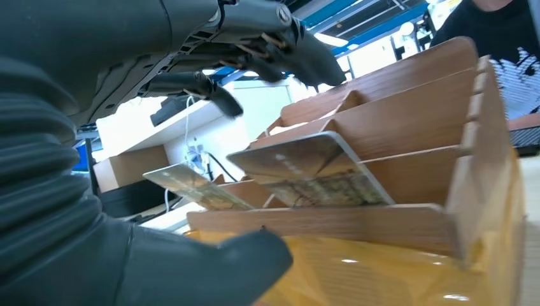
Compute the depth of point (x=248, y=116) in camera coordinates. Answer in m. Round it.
0.56
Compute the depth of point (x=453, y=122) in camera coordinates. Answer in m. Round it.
0.17
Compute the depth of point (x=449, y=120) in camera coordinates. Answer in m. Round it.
0.17
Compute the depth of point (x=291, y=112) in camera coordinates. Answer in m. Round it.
0.30
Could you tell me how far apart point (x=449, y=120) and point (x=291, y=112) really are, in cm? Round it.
16
